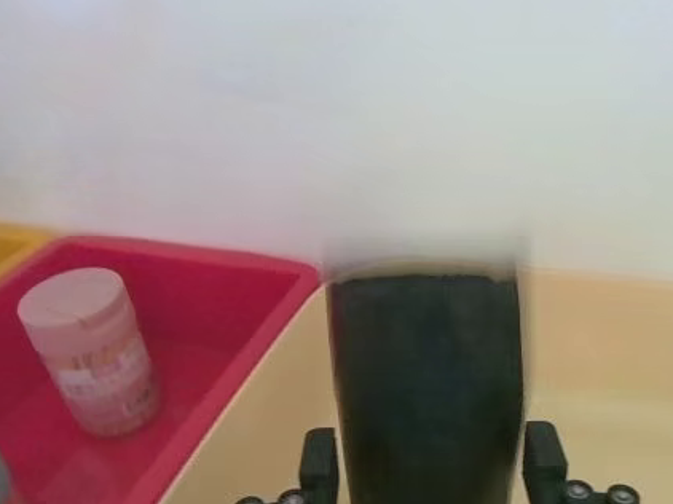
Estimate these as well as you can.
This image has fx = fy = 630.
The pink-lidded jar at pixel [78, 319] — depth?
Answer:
It's 29.6 cm away.
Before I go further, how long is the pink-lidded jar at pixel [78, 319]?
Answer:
9.0 cm end to end.
